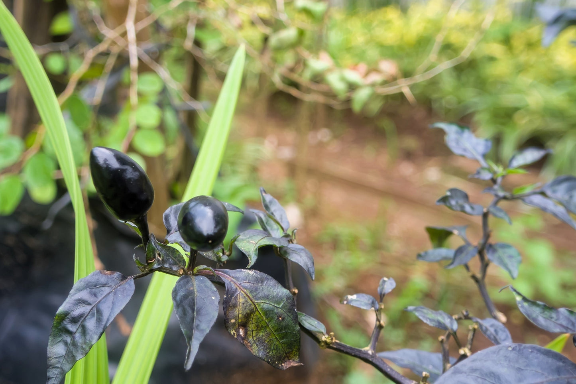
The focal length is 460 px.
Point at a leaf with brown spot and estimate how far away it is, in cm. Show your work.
Position in the image: (262, 316)
Edge pixels: (226, 269), (293, 366)
Size in the image = √((293 - 226)² + (366 - 269)²) = 118 px
Physical size ≈ 3.2 cm
Distance = focal length × physical size / size in the image = 460 × 3.2 / 118 = 12.5 cm
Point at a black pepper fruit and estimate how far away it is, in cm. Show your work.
Position in the image: (122, 187)
Edge pixels: (97, 146), (148, 239)
Size in the image = √((148 - 97)² + (239 - 146)²) = 106 px
Physical size ≈ 2.7 cm
Distance = focal length × physical size / size in the image = 460 × 2.7 / 106 = 11.7 cm
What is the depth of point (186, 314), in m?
0.115
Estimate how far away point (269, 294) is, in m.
0.126
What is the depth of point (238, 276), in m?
0.129
